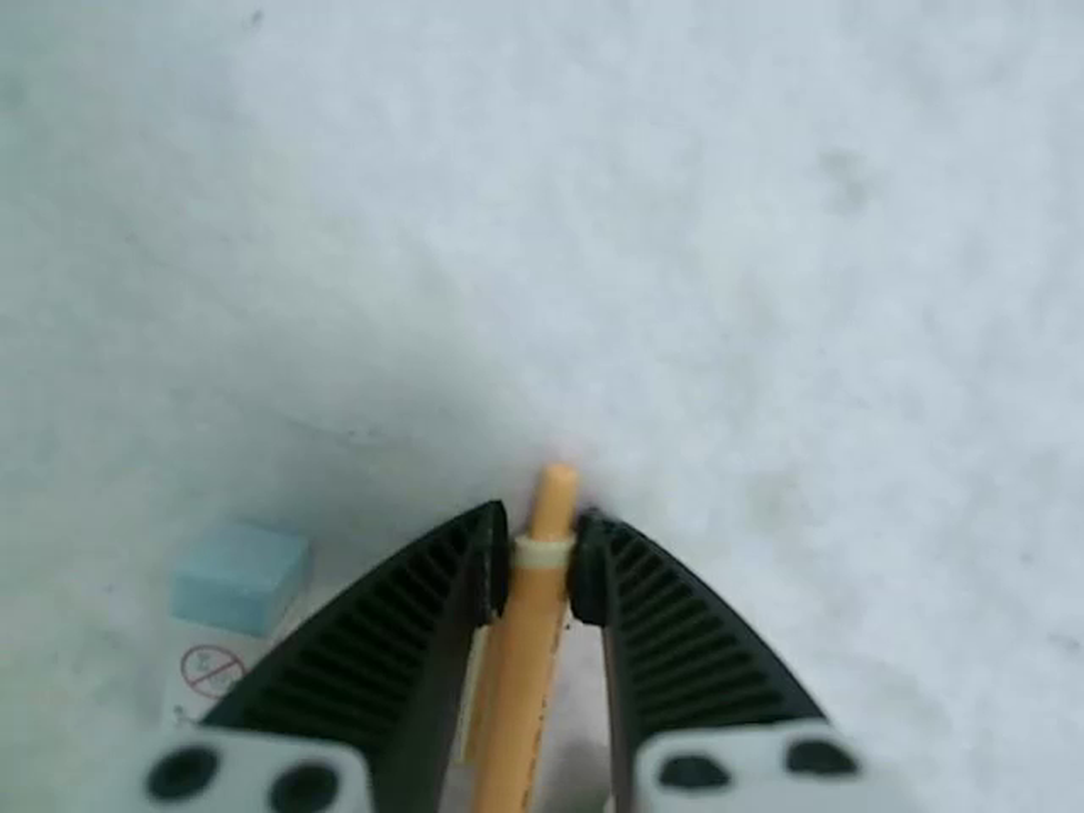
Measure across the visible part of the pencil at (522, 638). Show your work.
Physical span ≈ 1.0 cm
Edge pixels: (499, 634), (558, 645)
Apparent span = √((558 − 499)² + (645 − 634)²) = 60 px
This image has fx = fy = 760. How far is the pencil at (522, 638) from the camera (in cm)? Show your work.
Depth = focal length × physical span / apparent span = 760 × 1.0 / 60 = 12.7 cm
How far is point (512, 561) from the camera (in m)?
0.131
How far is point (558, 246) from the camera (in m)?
0.122
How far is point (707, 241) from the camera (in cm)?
12.1
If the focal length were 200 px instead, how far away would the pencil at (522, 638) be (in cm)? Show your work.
Depth = focal length × physical span / apparent span = 200 × 1.0 / 60 = 3.3 cm
